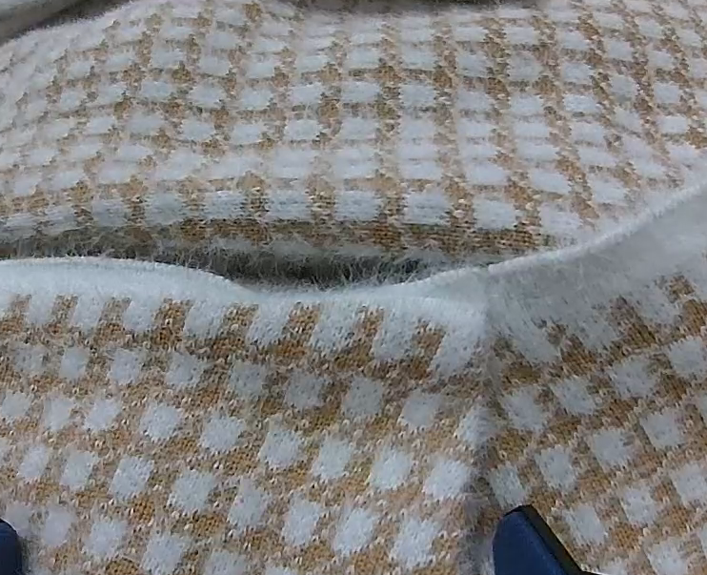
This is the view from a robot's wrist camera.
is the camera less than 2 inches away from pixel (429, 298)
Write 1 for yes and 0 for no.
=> 0
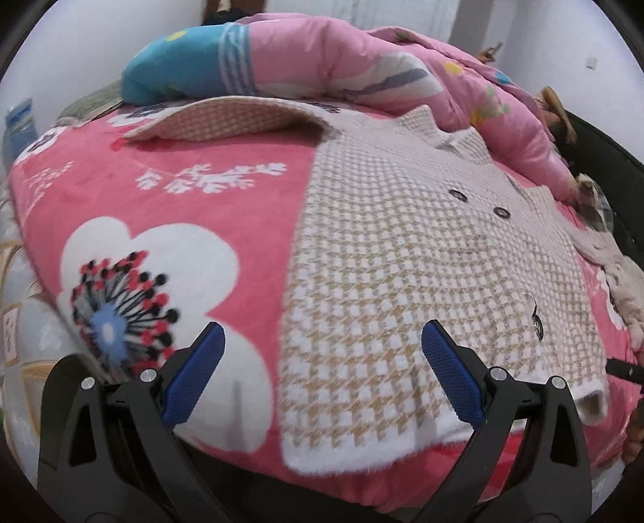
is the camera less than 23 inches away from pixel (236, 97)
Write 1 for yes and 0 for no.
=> 1
